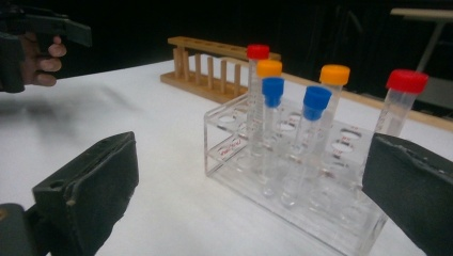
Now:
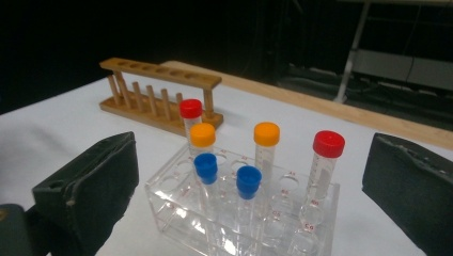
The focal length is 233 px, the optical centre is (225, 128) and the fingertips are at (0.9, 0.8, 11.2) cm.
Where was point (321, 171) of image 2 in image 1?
[390, 120]
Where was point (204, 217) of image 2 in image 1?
[261, 144]
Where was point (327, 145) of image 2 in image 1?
[407, 78]
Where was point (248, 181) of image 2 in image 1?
[318, 93]
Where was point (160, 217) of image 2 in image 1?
[212, 154]
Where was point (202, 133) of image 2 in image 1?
[270, 64]
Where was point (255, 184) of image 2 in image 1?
[326, 97]
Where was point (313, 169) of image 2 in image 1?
[381, 118]
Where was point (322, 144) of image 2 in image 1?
[400, 78]
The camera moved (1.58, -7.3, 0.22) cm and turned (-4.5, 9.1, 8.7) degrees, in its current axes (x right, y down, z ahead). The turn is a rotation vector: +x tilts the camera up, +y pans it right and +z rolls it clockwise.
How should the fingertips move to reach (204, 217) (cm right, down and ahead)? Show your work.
Same point in image 1: (261, 144)
Lens distortion: small
Corrected for the turn = (261, 144) rotated by (4.5, -9.1, -8.7) degrees = (224, 123)
Shift in y = 123 - 217 = -94 px
Pixels from centre = 123 - 128 = -5 px
Depth = (focal length * move down - pixels from centre * move ahead) / shift = (233 * (-7.3) - (-5) * 0.22) / (-94) = (-1700.9 - (-1.1)) / (-94) = -1699.8 / (-94) = 18.1 cm
Right of the camera = (x - centre x) * depth / focal length = (204 - 225) * 18.1 / 233 = -1.6 cm
Down from the camera = (y - centre y) * depth / focal length = (217 - 128) * 18.1 / 233 = 6.9 cm
Offset = (right, down, depth) - fingertips = (-1.6, 6.9, 18.1) - (0.9, 0.8, 11.2) = (-2.5, 6.1, 6.9) cm
Between the fingers? no
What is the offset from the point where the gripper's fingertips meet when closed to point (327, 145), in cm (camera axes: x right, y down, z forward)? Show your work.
Same point in image 1: (407, 78)
Lens distortion: small
Corrected for the turn = (407, 78) rotated by (4.5, -9.1, -8.7) degrees = (347, 42)
Shift in y = 42 - 145 = -103 px
Pixels from centre = 42 - 128 = -86 px
Depth = (focal length * move down - pixels from centre * move ahead) / shift = (233 * (-7.3) - (-86) * 0.22) / (-103) = (-1700.9 - (-18.92)) / (-103) = -1681.98 / (-103) = 16.3 cm
Right of the camera = (x - centre x) * depth / focal length = (327 - 225) * 16.3 / 233 = 7.1 cm
Down from the camera = (y - centre y) * depth / focal length = (145 - 128) * 16.3 / 233 = 1.2 cm
Offset = (right, down, depth) - fingertips = (7.1, 1.2, 16.3) - (0.9, 0.8, 11.2) = (6.2, 0.4, 5.1) cm
Between the fingers? no
